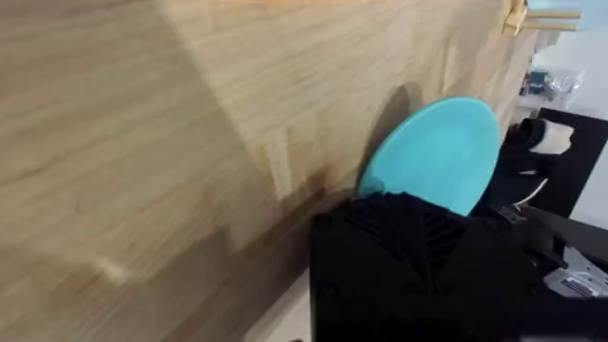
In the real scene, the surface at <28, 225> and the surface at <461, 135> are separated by 20 cm, point to point.
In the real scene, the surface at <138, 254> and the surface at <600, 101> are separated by 238 cm, point to point.
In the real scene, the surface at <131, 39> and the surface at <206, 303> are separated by 9 cm, point to point.
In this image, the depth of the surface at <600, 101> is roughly 180 cm.
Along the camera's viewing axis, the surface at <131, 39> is 7 cm out.
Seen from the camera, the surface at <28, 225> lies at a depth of 7 cm.
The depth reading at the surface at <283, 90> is 12 cm.
